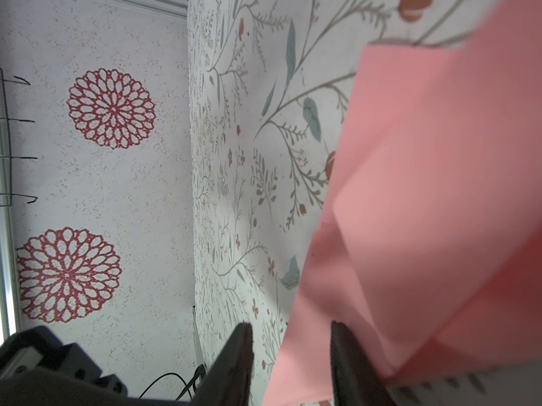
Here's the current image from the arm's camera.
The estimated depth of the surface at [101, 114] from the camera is 604mm.
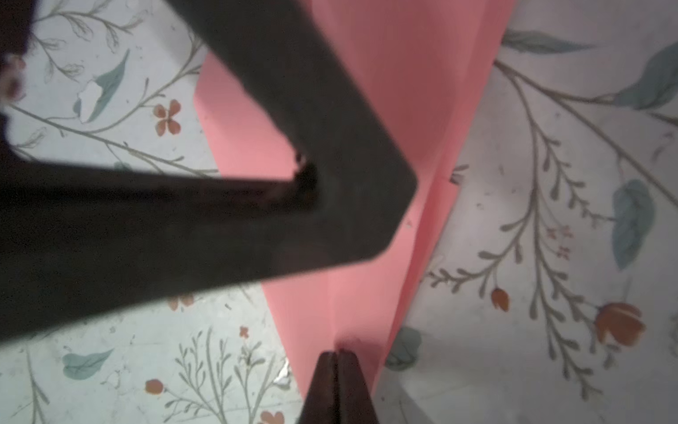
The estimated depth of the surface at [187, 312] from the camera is 113mm.
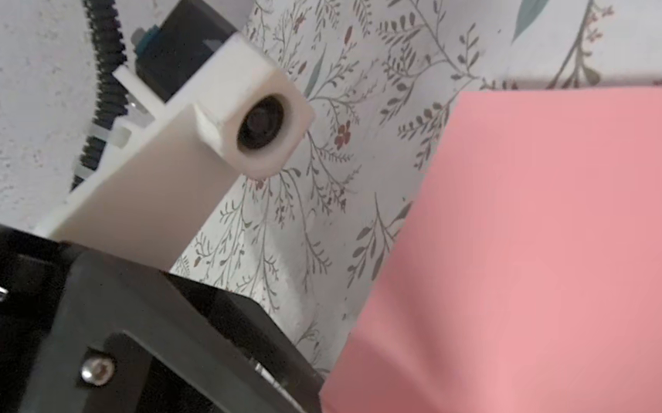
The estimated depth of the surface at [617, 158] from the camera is 127mm.
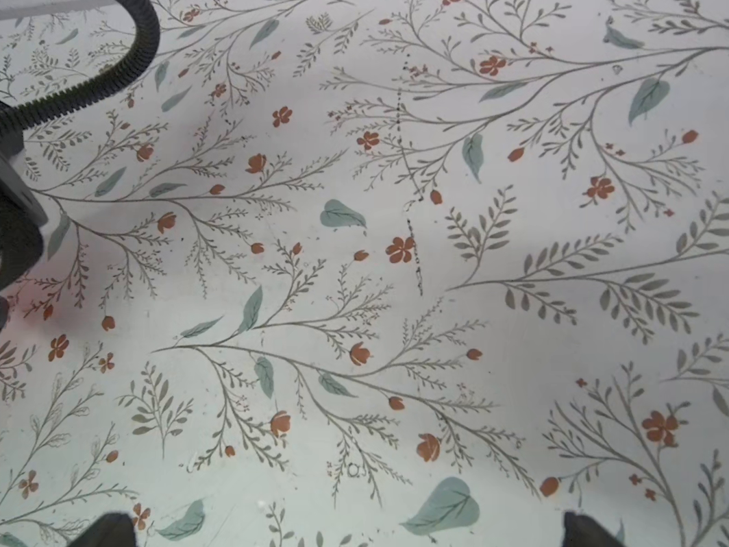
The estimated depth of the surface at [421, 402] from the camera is 224mm.
